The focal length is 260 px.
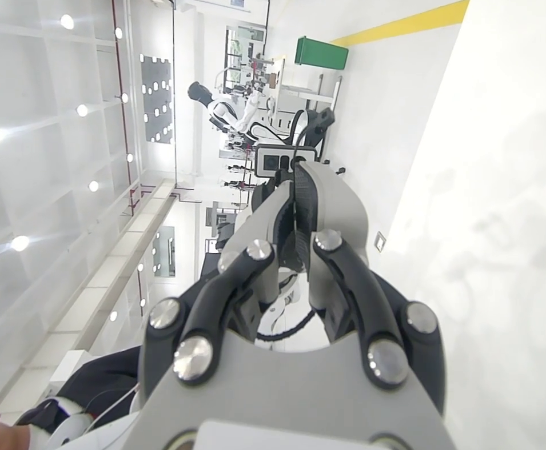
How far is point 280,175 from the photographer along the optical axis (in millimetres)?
264

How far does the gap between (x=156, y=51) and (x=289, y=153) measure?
8009 millimetres

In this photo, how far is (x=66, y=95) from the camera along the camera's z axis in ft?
15.47

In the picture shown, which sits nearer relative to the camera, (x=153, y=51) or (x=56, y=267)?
(x=56, y=267)

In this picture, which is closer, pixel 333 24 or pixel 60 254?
pixel 333 24

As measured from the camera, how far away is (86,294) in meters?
5.94

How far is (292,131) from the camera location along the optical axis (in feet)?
8.93

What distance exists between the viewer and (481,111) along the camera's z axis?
0.871ft

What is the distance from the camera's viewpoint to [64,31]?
434.1 cm

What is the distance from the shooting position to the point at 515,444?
0.26 metres

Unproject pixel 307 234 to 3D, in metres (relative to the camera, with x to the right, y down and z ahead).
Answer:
(0.015, 0.003, 0.108)

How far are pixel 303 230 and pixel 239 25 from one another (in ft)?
24.94

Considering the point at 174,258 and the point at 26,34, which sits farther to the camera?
the point at 174,258

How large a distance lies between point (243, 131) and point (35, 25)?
14.233 ft

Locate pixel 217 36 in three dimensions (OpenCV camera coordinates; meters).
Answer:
(-1.429, -4.860, 5.895)

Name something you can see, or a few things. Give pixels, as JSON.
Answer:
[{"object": "zip tie", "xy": [296, 208]}]

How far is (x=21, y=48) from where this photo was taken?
3.79 meters

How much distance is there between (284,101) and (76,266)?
5.61 meters
